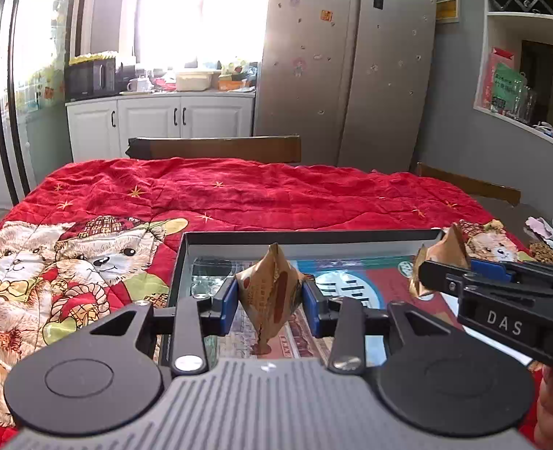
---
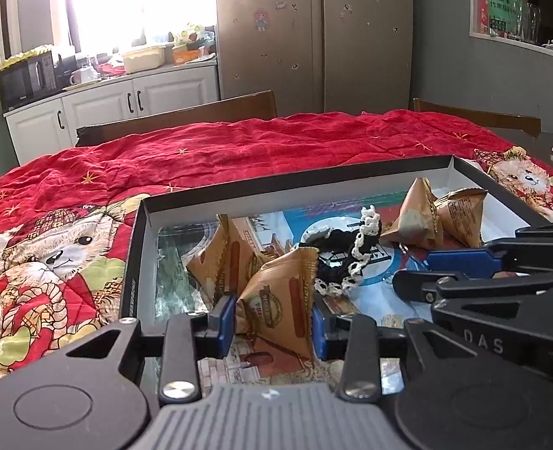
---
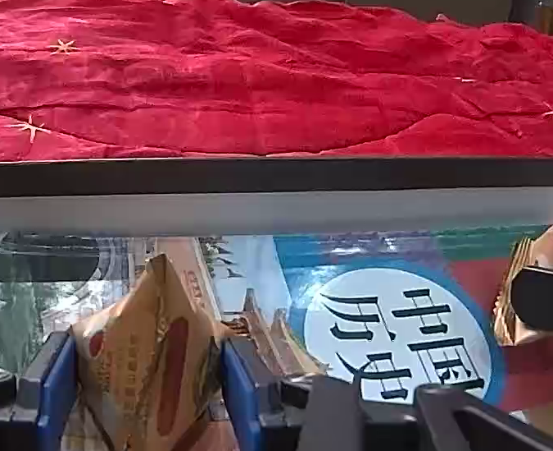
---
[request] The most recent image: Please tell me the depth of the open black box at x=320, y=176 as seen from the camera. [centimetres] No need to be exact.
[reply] 24
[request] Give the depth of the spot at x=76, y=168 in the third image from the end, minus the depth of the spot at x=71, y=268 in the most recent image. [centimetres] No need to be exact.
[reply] 21
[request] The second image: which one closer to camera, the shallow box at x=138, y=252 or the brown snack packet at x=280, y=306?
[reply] brown snack packet
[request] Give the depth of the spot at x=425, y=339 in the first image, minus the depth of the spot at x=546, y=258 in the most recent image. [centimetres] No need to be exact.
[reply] -14
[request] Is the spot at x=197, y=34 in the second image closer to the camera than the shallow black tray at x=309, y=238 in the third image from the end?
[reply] nope
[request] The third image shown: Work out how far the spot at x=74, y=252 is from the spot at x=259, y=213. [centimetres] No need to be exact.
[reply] 7
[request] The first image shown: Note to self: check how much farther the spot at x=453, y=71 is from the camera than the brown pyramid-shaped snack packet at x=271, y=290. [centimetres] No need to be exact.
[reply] 91
